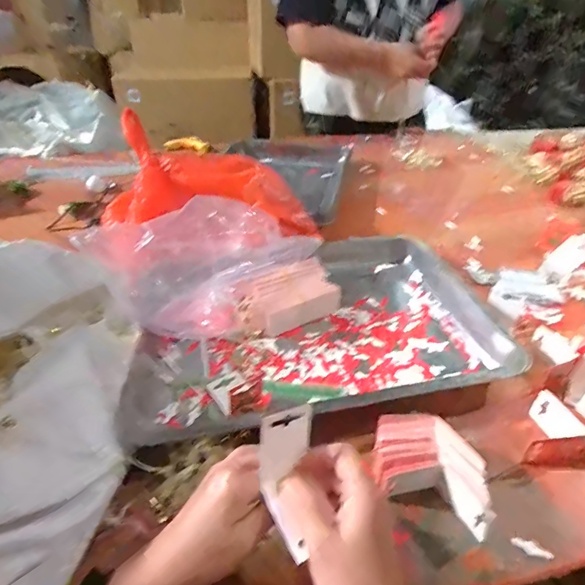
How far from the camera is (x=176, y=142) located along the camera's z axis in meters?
1.147

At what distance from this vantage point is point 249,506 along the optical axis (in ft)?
0.987

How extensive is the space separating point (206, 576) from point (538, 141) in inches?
54.47

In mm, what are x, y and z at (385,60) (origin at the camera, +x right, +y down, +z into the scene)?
(250, -621, 1062)

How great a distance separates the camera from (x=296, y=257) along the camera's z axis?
64.9 cm

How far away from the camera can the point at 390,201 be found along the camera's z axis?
0.934 meters

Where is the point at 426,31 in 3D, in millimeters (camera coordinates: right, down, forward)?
(344, -669, 1017)

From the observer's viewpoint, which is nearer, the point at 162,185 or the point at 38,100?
the point at 162,185

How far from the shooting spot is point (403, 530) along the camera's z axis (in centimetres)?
37.9

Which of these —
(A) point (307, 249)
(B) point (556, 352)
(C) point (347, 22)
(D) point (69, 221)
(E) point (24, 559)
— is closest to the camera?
(E) point (24, 559)

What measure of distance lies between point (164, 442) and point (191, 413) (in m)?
0.073

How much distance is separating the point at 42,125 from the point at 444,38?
120.1 centimetres

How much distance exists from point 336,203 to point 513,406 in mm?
549

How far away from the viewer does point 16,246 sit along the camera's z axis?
46.6cm

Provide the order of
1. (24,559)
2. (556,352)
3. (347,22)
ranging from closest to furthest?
(24,559) → (556,352) → (347,22)

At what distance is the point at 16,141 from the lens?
123.0 cm

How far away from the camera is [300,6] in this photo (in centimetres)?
107.1

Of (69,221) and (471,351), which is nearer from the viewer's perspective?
(471,351)

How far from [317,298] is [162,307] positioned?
8.63 inches

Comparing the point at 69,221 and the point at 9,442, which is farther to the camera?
the point at 69,221

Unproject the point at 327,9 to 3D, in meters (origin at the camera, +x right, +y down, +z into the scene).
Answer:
(0.096, -0.767, 1.078)

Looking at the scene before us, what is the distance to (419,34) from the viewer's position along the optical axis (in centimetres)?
103.3

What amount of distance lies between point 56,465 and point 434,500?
14.39 inches
